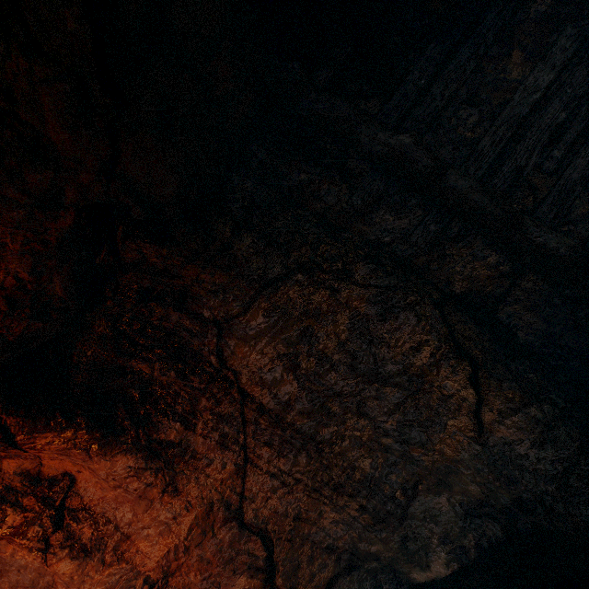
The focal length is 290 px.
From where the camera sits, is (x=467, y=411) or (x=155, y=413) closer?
(x=467, y=411)

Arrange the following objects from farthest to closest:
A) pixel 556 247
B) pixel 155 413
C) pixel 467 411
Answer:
pixel 155 413 → pixel 467 411 → pixel 556 247

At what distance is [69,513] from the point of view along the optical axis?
9.84 feet

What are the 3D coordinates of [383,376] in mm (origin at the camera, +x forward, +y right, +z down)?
(3020, 911, 845)

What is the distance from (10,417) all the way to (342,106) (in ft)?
12.9

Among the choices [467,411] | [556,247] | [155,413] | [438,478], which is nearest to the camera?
[556,247]

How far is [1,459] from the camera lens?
2.83 metres

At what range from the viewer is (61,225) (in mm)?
2176

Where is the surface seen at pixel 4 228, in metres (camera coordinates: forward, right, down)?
(1.89, -1.87, -0.42)

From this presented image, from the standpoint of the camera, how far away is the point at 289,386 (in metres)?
3.19

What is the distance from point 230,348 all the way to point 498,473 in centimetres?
276

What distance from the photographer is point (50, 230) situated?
2.13 meters

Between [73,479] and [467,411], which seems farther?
[73,479]

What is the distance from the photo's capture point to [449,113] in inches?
129

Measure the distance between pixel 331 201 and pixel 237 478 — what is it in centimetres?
329

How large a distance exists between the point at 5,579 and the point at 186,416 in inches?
103

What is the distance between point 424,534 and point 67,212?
4.42 meters

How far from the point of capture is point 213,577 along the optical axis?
3.03m

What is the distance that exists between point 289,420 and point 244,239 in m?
2.05

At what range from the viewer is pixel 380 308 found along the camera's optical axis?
302 cm

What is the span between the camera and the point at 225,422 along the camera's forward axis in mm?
3268

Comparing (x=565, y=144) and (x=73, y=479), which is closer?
(x=565, y=144)

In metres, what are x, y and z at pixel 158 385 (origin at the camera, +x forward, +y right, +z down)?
(3.25, -1.50, 1.00)
